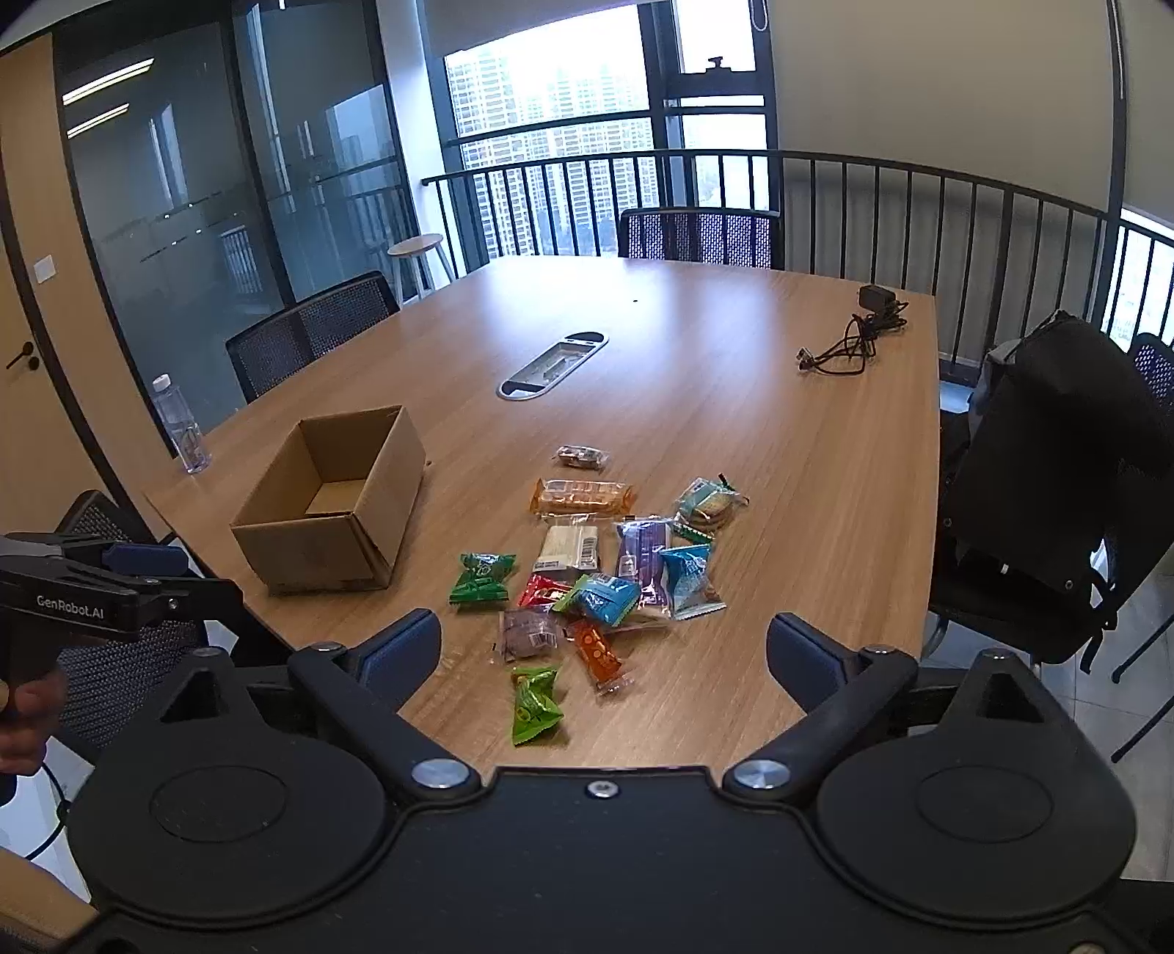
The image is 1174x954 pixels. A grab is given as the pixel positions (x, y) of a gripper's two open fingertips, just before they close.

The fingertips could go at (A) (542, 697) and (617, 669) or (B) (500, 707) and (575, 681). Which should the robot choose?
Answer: B

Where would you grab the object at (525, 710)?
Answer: [[488, 714], [585, 699]]

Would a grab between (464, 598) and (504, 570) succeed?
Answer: No

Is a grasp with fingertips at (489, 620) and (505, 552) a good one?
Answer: Yes

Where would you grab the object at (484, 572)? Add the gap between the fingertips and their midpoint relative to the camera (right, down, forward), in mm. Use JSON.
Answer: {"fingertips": [[448, 609], [519, 560]], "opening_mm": 85, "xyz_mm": [-111, 93, 505]}

